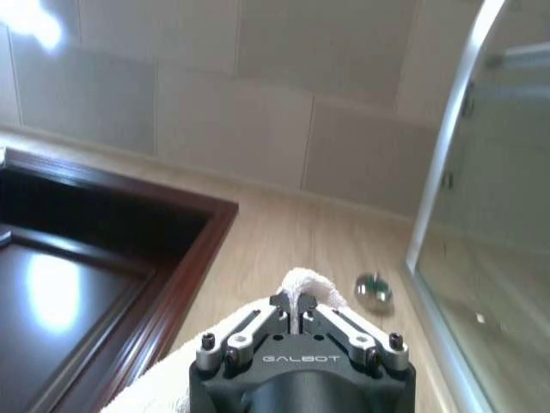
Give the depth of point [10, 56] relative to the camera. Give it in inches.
approximately 44.0 inches
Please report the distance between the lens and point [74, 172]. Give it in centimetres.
approximately 91.6 centimetres
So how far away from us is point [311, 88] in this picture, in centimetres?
approximately 102.7 centimetres
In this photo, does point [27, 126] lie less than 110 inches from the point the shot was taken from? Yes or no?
yes
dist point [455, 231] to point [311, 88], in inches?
approximately 23.8 inches
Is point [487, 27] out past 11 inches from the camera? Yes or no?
yes
